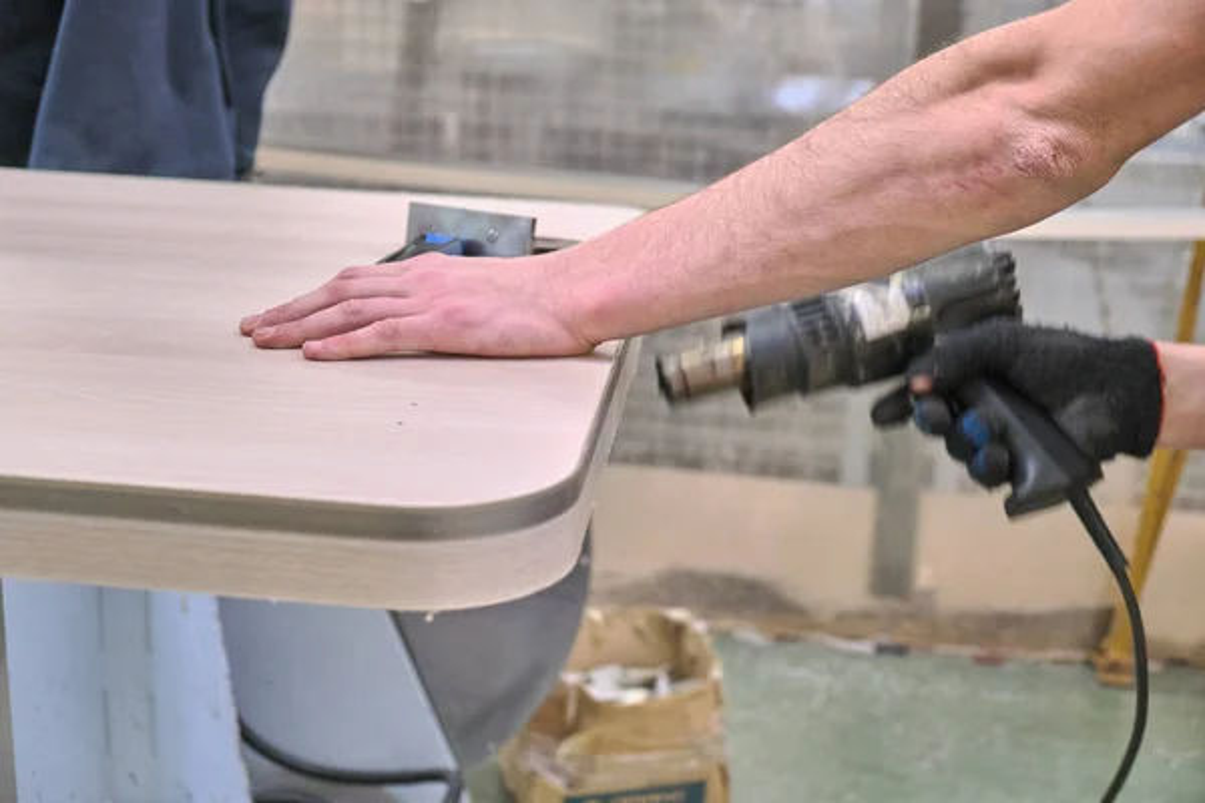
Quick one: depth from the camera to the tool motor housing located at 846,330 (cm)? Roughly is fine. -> The depth is 112 centimetres.
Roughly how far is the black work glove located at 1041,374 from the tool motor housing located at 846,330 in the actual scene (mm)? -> Looks like 167 millimetres.
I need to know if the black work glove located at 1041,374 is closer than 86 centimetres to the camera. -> No
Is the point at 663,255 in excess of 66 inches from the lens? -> No
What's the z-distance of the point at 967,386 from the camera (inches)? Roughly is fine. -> Its depth is about 47 inches.
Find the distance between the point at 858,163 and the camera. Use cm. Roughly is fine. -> About 108 centimetres from the camera.
